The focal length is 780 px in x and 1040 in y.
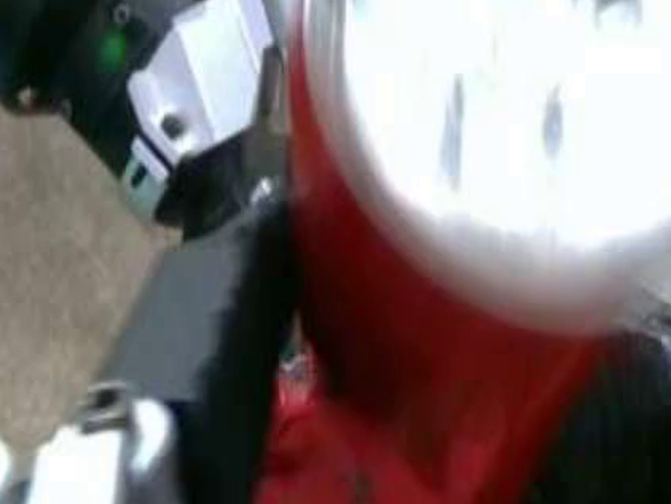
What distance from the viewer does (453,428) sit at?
0.115 meters

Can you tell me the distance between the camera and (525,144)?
101 mm

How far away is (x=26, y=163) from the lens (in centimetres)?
77.3

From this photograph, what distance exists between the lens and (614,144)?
99 mm

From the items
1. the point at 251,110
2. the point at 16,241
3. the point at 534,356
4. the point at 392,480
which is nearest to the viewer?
the point at 534,356

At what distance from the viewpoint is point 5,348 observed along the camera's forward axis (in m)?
0.636

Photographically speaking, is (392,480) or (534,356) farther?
(392,480)

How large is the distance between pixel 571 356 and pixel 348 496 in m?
0.044

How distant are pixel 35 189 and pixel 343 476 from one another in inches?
26.95

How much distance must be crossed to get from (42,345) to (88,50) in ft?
1.463

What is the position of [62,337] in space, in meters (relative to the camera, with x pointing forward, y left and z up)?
(0.650, 0.213, -0.051)

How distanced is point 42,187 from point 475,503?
70.3cm

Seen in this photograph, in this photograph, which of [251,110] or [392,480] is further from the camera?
[251,110]

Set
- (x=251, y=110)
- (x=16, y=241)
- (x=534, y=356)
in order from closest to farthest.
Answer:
(x=534, y=356) < (x=251, y=110) < (x=16, y=241)

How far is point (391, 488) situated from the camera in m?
0.125

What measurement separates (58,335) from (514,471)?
587 mm

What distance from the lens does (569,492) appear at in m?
0.211

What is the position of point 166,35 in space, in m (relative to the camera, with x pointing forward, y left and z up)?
(0.236, 0.049, 0.048)

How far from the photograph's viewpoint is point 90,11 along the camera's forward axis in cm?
23.6

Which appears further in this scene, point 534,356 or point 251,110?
point 251,110

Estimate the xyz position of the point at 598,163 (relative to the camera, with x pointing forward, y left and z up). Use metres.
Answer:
(0.099, -0.035, 0.009)

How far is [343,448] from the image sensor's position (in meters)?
0.129
